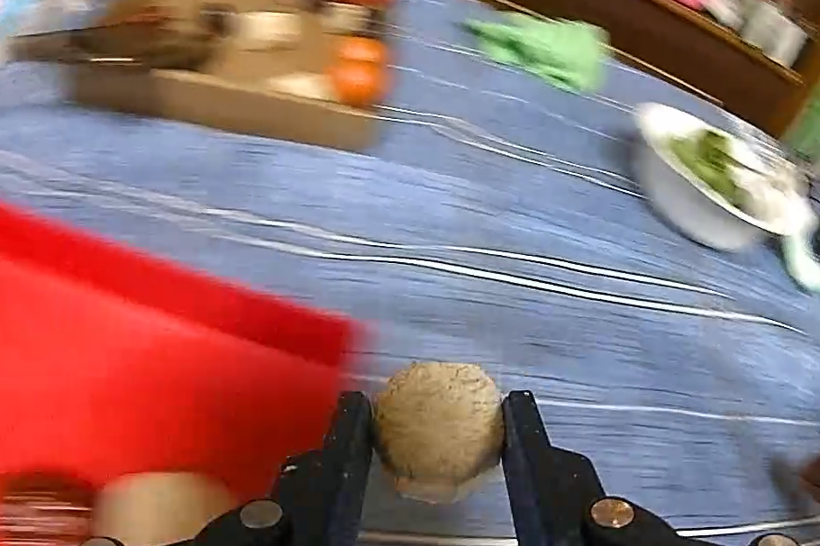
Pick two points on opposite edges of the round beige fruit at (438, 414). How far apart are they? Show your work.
Physical size ≈ 3.1 cm
Opposite edges: (438, 362), (438, 500)
Apparent size = 500 - 362 = 138 px
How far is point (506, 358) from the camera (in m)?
0.26
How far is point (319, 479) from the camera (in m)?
0.09
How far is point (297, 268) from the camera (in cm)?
25.7
